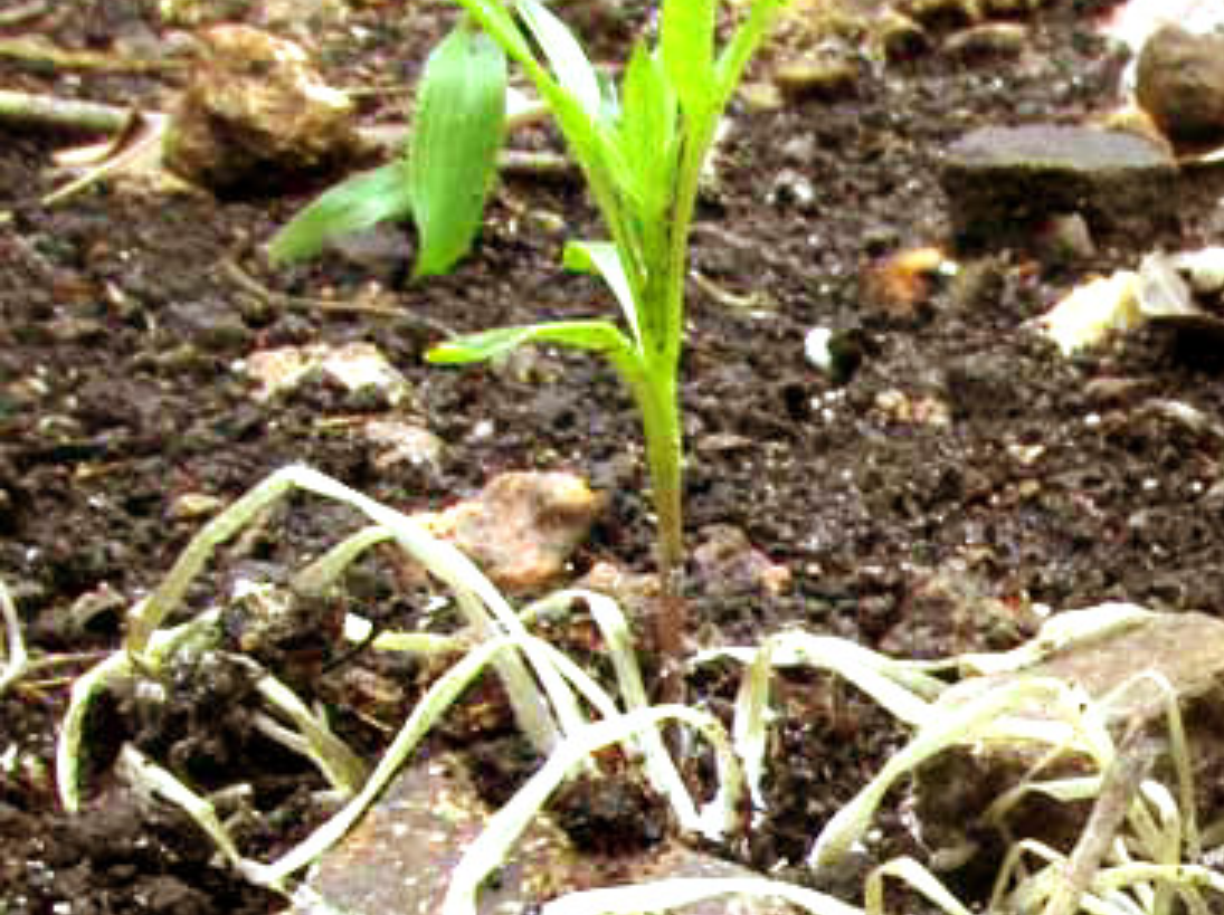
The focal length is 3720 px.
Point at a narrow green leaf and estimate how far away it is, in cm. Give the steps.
Pixel: (454, 145)
Edge pixels: (434, 273), (474, 28)
Size in pixels = sqrt((474 - 434)^2 + (273 - 28)^2) = 248 px
Real size: about 3.9 cm
Distance = focal length * real size / size in pixels = 3720 * 3.9 / 248 = 58.5 cm
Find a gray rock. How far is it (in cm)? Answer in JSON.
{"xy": [1118, 678], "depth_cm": 55.7}
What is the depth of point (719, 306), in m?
0.758
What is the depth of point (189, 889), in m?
0.539
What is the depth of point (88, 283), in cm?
73.1
